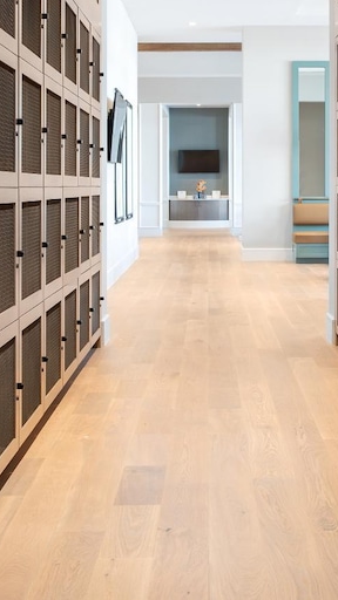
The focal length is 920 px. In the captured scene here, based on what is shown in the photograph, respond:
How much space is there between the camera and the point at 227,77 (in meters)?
14.5

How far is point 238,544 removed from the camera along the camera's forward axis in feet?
9.01

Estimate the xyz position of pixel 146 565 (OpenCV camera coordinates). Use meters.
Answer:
(-0.06, 0.71, 2.62)

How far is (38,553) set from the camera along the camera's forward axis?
2723mm

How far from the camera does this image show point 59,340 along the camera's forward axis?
4.35 m

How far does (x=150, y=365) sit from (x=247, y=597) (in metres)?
2.94

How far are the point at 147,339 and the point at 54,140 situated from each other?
2.28 metres

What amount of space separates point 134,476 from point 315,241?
8.09 metres

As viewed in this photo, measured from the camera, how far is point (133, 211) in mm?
12081

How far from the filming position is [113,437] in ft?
12.7

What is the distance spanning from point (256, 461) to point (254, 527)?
664 mm

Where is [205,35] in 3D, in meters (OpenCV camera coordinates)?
(0.47, -3.46, 11.69)

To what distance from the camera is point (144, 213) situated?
17093 mm

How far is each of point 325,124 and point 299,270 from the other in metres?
1.98

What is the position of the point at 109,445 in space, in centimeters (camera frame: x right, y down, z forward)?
(-23, 57, 376)

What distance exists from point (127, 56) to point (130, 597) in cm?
874

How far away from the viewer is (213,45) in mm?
12259

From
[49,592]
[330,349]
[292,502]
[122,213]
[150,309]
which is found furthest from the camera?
[122,213]

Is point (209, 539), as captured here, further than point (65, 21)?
No

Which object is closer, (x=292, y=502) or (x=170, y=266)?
(x=292, y=502)

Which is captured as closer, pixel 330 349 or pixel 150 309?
pixel 330 349

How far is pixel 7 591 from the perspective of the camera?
98.2 inches

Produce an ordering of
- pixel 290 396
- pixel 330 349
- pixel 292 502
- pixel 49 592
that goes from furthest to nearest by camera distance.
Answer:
pixel 330 349, pixel 290 396, pixel 292 502, pixel 49 592
